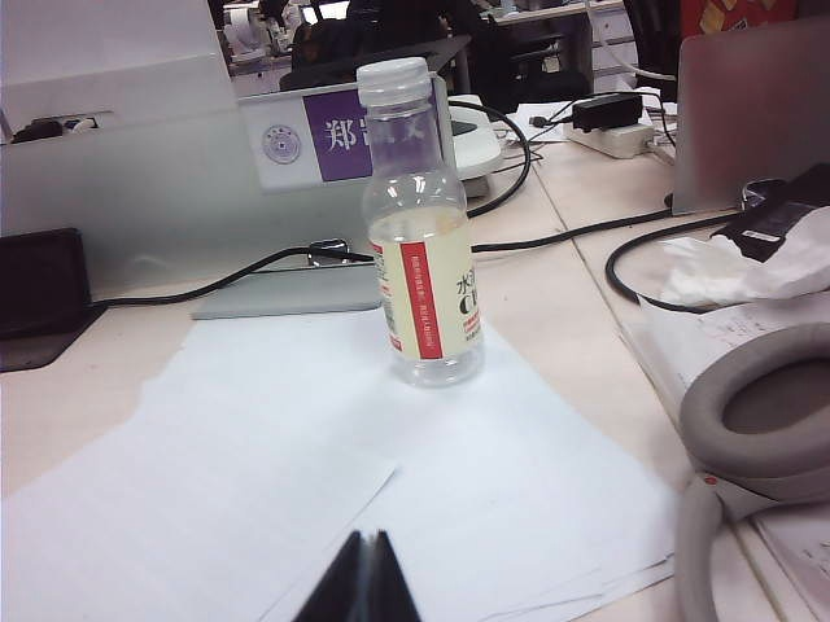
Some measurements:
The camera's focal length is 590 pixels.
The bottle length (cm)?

20.0 cm

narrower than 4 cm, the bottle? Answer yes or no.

no

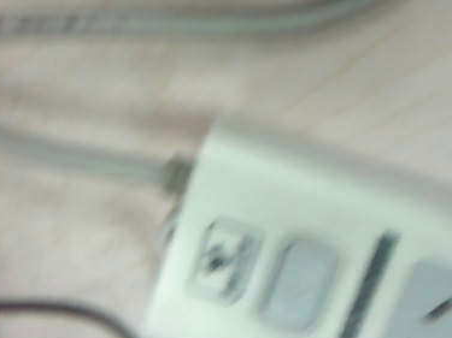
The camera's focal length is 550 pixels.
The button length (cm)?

2.3 cm

